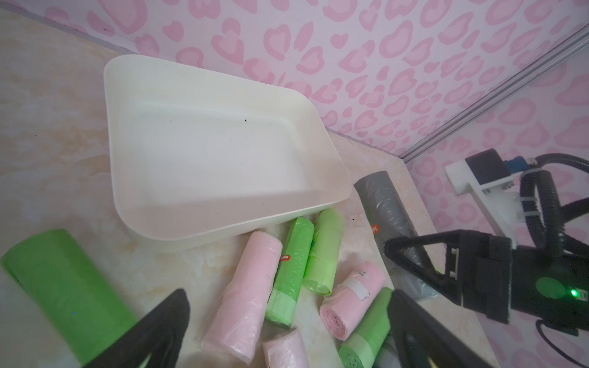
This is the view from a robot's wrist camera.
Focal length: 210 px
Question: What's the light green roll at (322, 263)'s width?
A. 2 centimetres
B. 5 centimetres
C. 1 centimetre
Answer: B

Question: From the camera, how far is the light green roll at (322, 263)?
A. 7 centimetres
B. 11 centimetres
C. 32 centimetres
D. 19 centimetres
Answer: C

